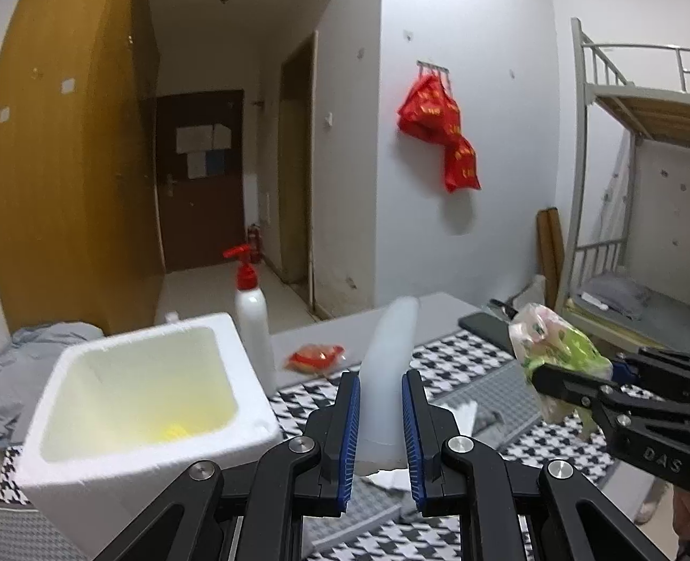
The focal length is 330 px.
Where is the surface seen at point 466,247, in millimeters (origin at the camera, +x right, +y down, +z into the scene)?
(689, -194, 1778)

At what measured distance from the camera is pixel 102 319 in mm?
1145

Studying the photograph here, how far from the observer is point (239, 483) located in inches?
2.70

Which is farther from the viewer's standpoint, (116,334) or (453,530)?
(116,334)

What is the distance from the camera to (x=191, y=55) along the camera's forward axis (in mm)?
2813

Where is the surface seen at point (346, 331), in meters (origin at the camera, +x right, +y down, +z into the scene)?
(0.001, 0.092, 0.593)

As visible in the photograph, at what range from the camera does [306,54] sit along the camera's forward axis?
1.966m

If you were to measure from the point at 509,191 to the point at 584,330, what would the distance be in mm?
1012

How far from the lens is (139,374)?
0.830 ft

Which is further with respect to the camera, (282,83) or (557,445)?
(282,83)

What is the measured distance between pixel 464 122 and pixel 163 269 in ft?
11.077

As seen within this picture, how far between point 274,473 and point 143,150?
3.217 m

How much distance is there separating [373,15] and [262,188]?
2436 mm

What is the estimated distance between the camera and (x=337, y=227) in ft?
6.120

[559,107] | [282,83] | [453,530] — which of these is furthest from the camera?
[282,83]

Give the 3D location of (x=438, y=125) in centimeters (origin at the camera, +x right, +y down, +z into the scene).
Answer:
(40.7, -70.9, 132.7)

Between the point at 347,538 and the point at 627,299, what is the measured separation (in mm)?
1673

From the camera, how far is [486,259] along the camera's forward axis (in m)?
1.887

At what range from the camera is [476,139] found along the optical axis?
62.66 inches

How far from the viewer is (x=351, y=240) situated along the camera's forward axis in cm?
173.6

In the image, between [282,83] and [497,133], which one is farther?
[282,83]

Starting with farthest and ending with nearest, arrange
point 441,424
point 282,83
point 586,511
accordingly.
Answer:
point 282,83
point 441,424
point 586,511

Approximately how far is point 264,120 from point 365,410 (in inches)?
139.79
